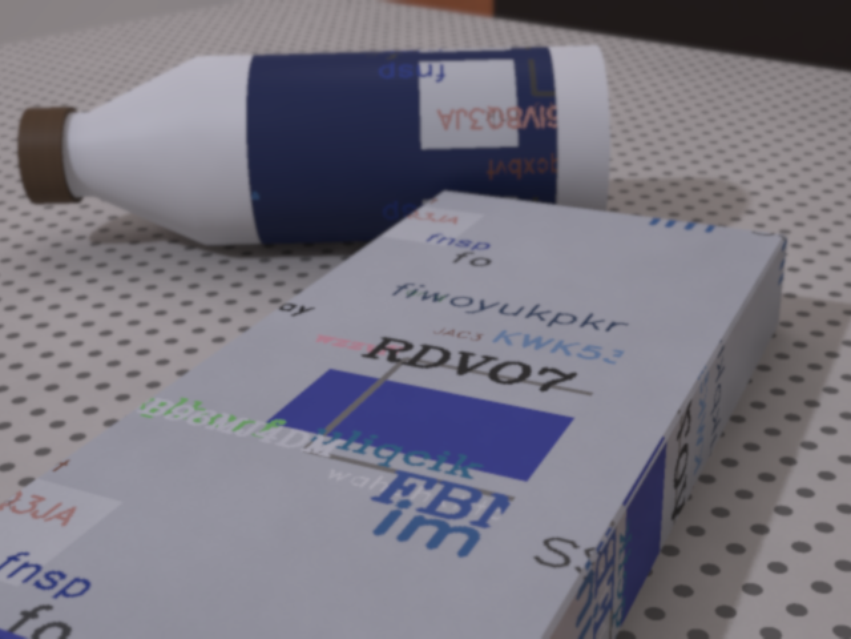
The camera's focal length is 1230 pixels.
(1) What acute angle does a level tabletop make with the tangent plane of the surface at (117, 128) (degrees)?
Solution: 54 deg.
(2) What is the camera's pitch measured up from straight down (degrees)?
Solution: 66 deg.
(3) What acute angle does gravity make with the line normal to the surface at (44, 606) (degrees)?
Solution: 0 deg.
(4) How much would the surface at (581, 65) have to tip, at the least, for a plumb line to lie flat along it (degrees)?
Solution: 66 deg.
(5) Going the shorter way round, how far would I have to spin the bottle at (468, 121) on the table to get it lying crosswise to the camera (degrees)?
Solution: 0 deg.
